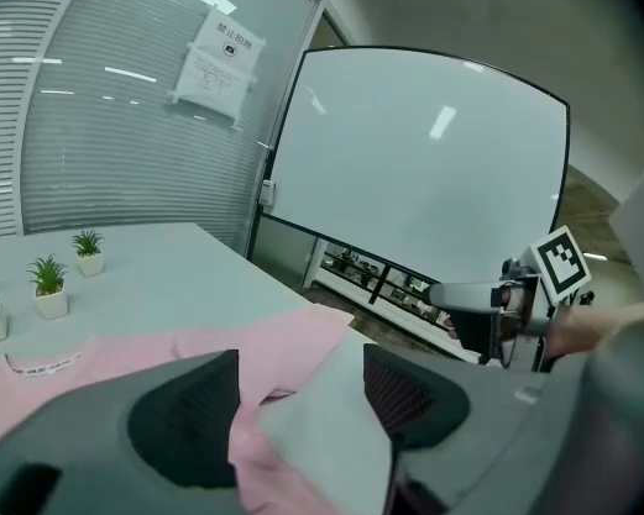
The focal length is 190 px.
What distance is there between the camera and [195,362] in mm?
58

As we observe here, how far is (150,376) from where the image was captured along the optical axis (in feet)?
0.128

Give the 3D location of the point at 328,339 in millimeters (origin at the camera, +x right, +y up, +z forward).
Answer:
(14, -151, 329)

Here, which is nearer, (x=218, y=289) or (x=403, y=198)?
(x=218, y=289)

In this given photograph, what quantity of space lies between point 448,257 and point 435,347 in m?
1.465

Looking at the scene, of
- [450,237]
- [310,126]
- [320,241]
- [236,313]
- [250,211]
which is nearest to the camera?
[236,313]

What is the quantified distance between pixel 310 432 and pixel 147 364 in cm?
20.9

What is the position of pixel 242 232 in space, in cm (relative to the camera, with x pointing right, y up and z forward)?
(-47.8, 15.3, 106.0)

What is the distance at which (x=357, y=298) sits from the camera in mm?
2022

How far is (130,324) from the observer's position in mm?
184

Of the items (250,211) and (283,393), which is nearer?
(283,393)

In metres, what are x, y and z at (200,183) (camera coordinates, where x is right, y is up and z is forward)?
(-0.547, 0.347, 0.714)

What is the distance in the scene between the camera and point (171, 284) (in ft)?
0.993

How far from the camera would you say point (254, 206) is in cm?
105.2

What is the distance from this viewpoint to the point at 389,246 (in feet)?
2.271

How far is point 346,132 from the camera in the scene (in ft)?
2.211

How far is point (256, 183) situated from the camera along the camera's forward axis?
99.3cm

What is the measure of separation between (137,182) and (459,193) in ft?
3.833

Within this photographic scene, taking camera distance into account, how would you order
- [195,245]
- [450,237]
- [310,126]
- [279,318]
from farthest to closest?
[310,126], [450,237], [195,245], [279,318]

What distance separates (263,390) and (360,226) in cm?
64.1

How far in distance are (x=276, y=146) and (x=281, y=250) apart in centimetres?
87.0

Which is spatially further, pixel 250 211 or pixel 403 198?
pixel 250 211

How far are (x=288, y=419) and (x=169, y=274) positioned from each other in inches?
14.44
